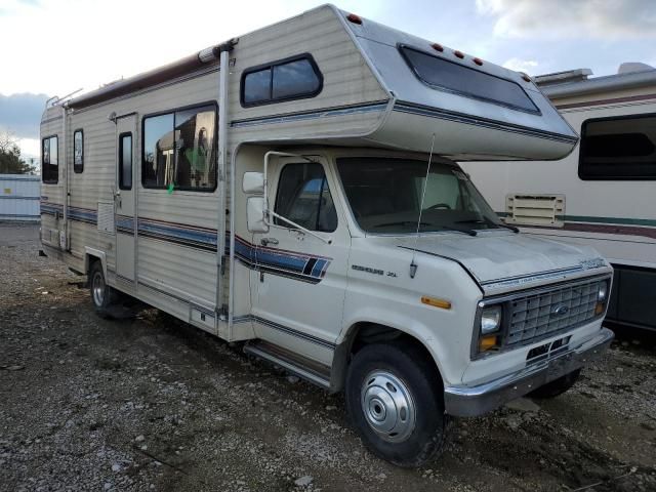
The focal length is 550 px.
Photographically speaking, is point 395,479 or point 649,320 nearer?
point 395,479

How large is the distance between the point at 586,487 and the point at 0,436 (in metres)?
3.94

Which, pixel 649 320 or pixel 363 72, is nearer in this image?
pixel 363 72

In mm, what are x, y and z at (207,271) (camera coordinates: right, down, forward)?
(-1071, 223, 4887)

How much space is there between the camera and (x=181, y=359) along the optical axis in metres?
5.54

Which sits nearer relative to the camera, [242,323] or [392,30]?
[392,30]

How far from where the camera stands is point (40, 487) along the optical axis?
10.8ft

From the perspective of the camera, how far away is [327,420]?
420 cm

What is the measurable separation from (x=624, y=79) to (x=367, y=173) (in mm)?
3590

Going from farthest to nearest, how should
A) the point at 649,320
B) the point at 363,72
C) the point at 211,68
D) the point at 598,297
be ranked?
the point at 649,320, the point at 211,68, the point at 598,297, the point at 363,72

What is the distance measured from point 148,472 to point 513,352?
2.38m

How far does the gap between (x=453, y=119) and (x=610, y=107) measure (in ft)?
11.3

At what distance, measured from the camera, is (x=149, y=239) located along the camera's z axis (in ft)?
19.3

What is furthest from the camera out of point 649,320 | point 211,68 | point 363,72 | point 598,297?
point 649,320

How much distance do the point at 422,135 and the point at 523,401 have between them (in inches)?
99.5

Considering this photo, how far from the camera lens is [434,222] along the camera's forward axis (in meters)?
4.05

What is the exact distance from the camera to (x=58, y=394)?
4.62 m

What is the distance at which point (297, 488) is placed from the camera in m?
3.34

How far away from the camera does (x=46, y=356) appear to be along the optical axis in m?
5.56

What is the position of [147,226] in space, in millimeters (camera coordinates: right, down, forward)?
(-1945, -215, 5910)

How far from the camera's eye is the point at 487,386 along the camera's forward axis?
10.1ft

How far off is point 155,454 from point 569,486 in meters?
2.67

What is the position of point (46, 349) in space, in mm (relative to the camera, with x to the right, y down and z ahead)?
(-2964, 1085, 5789)
